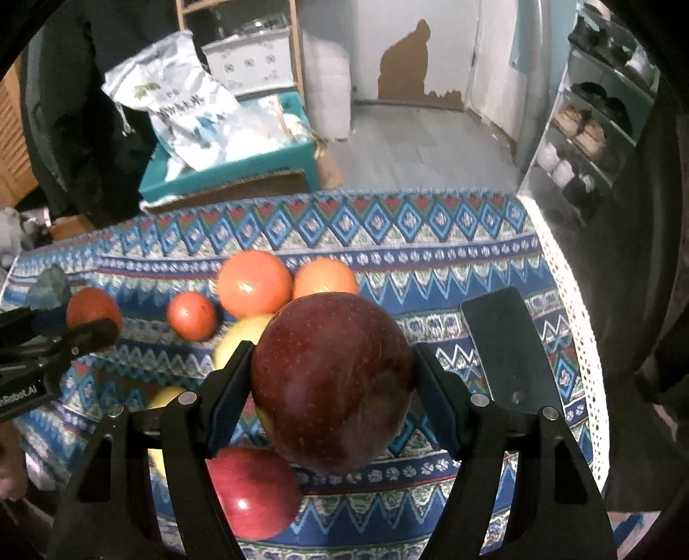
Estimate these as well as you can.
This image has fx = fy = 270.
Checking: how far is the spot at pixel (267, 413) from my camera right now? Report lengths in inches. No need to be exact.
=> 3
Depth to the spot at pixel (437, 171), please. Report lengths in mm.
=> 943
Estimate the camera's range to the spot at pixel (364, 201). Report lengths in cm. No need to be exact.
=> 29
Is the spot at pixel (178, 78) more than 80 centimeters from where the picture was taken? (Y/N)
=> N.
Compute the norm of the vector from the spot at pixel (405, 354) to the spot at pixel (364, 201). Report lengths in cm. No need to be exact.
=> 23
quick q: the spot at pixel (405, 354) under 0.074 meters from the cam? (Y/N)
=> N.
